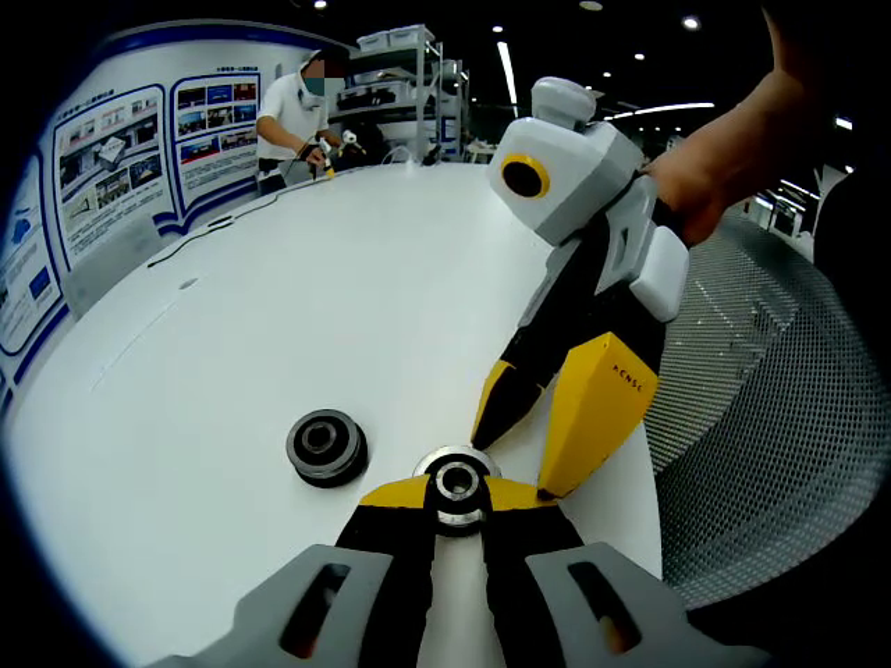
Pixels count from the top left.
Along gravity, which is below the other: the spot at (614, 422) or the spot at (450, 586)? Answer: the spot at (450, 586)
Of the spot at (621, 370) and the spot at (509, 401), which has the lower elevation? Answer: the spot at (509, 401)
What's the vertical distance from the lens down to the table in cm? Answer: 14.6cm
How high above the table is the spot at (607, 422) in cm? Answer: 8.4cm
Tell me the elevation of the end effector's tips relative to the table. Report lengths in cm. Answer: 2.7cm
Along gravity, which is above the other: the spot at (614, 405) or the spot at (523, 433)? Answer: the spot at (614, 405)
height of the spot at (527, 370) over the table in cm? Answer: 4.3cm
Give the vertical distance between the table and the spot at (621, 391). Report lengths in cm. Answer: 9.1cm
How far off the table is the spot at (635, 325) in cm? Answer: 10.3cm
